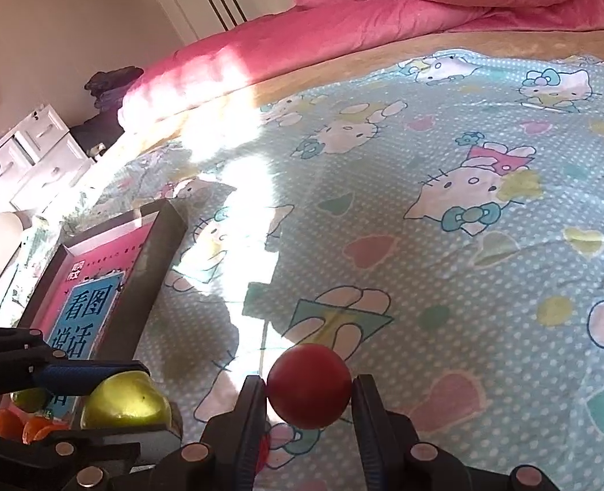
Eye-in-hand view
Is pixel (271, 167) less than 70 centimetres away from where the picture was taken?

yes

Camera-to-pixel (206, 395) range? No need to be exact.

Pixel (206, 395) has a depth from the camera of 20 centimetres.

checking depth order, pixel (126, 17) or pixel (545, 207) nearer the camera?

In this photo, of pixel (126, 17) and pixel (545, 207), the one closer to the camera is pixel (545, 207).

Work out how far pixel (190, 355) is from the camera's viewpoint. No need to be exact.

Along the camera's viewing axis, pixel (190, 355) is 23 centimetres out.

